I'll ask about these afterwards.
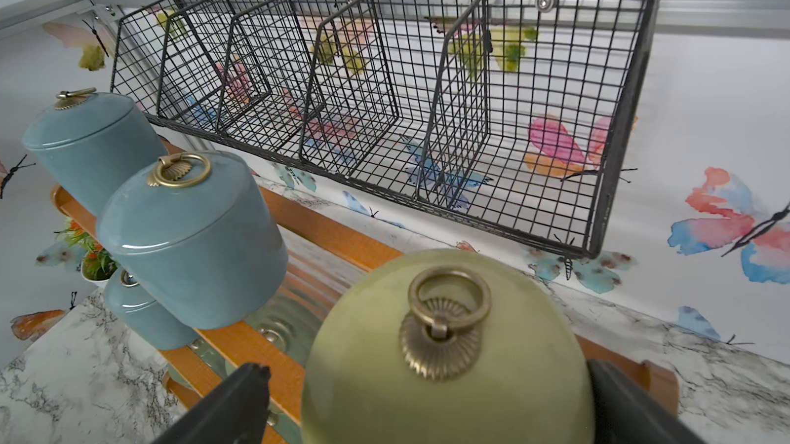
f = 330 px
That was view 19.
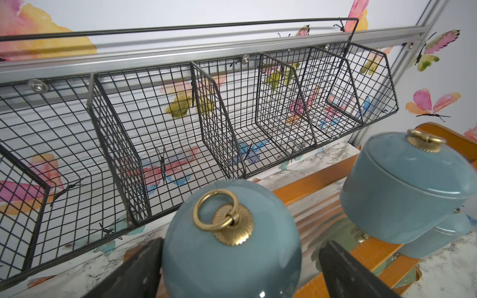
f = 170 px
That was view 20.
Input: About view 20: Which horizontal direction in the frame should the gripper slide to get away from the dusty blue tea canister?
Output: Left
